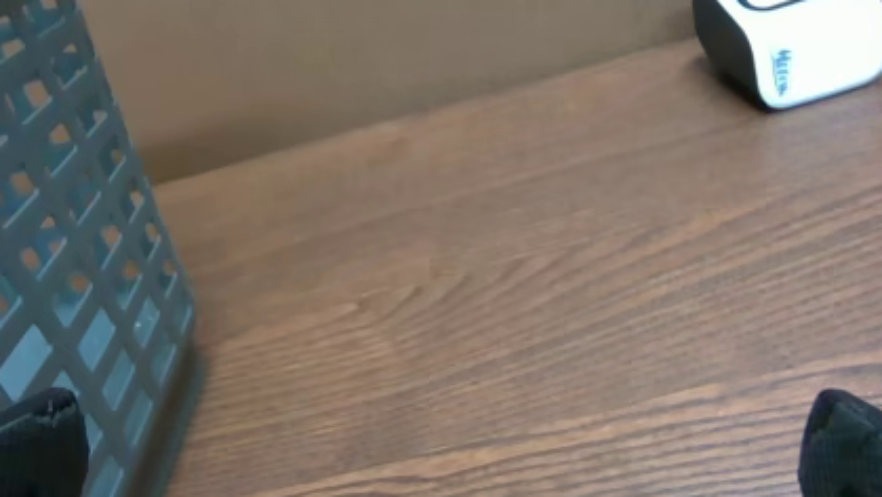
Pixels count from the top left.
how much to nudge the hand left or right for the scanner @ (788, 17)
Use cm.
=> right: 23.1
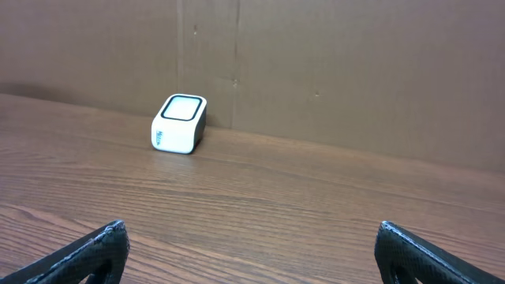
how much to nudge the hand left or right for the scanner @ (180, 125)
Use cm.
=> left: 14.0
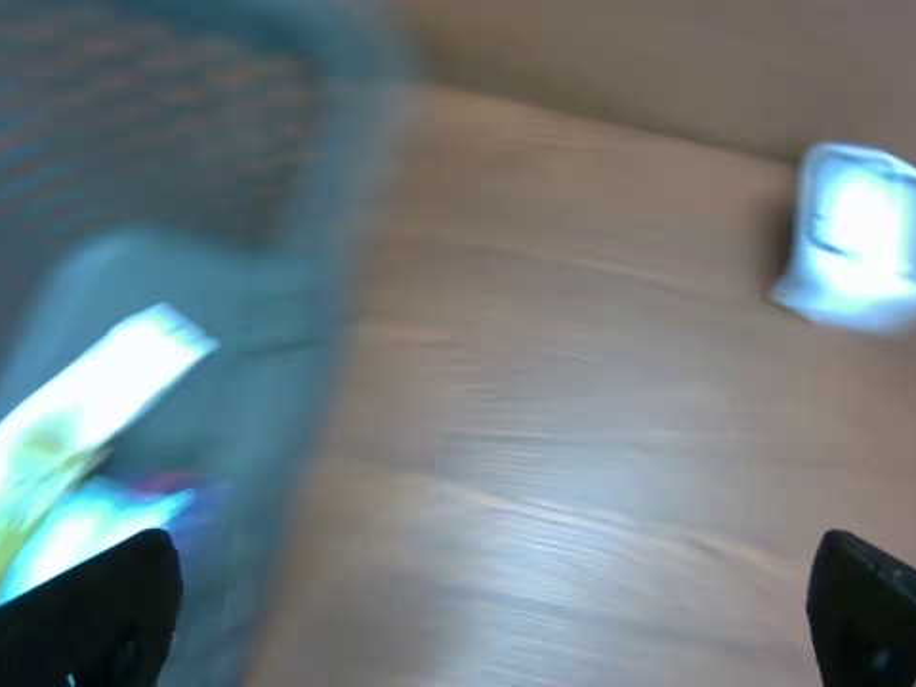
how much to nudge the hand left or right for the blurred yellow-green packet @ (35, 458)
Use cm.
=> left: 29.0
